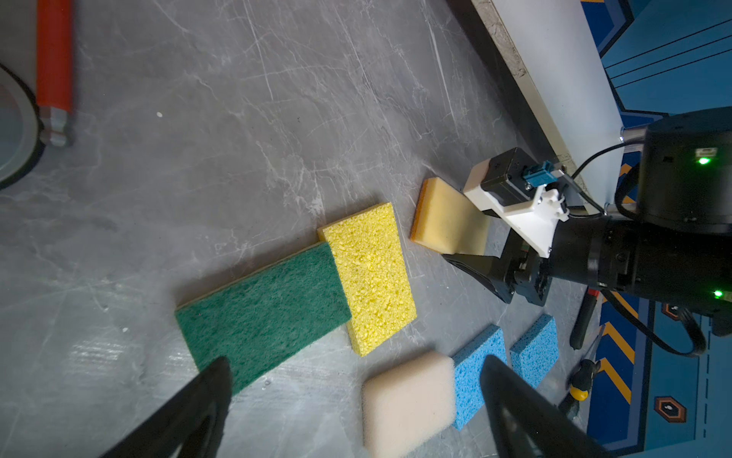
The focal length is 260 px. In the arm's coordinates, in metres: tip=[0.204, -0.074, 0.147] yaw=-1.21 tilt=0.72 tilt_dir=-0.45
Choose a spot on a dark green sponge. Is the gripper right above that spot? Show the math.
Dark green sponge: at (260, 308)
Spot straight below the gripper: (275, 298)
Error right in the picture ≈ -0.011 m
Error up in the picture ≈ -0.006 m
Picture right, in the arm's axes = (cos(yaw), sin(yaw)) = (cos(-1.21), sin(-1.21)) = (0.353, -0.936)
Picture up, in the arm's axes = (-sin(yaw), cos(yaw)) = (0.936, 0.353)
Move = error right × picture right + error up × picture up = -0.011 × (0.353, -0.936) + (-0.006) × (0.936, 0.353) = (-0.009, 0.008) m
Target = tip + move = (0.204, -0.074) + (-0.009, 0.008) = (0.195, -0.066) m
Distance to move = √((-0.009)² + 0.008²) = 0.012 m
Lined up (within 0.02 m)? 0.012 < 0.02, so yes
